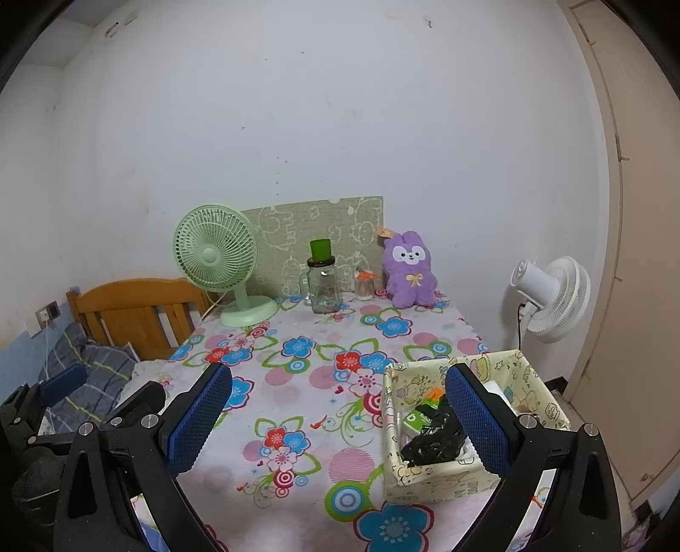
Could you tell me how far apart pixel (295, 156) and pixel (288, 132) really are?
79 millimetres

Could you tell me how far apart pixel (348, 345) and pixel (242, 198) really are?
526 millimetres

Could you tell me how far apart pixel (471, 357) and pixel (218, 190) really are?
777 millimetres

Estimate the depth separation of pixel (295, 156) relative to pixel (471, 357).
369 millimetres

Answer this for the image: pixel (218, 190) closer to the camera than pixel (348, 345)?
nope

quick q: pixel (242, 198) under 1000 millimetres from the cam?
yep

Tell me the distance between the camera and pixel (189, 131).
619 millimetres

Is pixel (288, 132) at less than 300 millimetres from the camera?
nope

